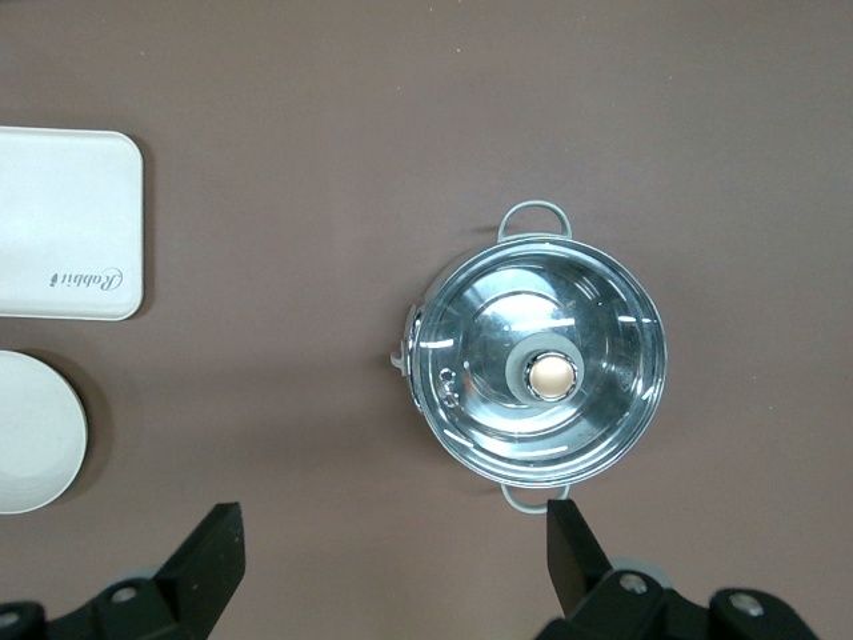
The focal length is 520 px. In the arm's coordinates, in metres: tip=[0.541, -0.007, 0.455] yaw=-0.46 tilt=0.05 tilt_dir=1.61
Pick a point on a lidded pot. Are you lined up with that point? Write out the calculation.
Lidded pot: at (540, 375)
Going straight down, the gripper lands at: (424, 358)
Offset right in the picture ≈ 0.100 m
Offset up in the picture ≈ -0.006 m
Picture right, in the arm's axes = (cos(yaw), sin(yaw)) = (cos(-0.46), sin(-0.46)) = (0.896, -0.444)
Picture up, in the arm's axes = (-sin(yaw), cos(yaw)) = (0.444, 0.896)
Move = offset right × picture right + offset up × picture up = 0.100 × (0.896, -0.444) + (-0.006) × (0.444, 0.896) = (0.087, -0.050) m
Goal = tip + move = (0.541, -0.007) + (0.087, -0.050) = (0.628, -0.057) m
Distance to move = √(0.087² + (-0.050)²) = 0.100 m
Lined up (within 0.02 m)? 0.100 ≥ 0.02, so no
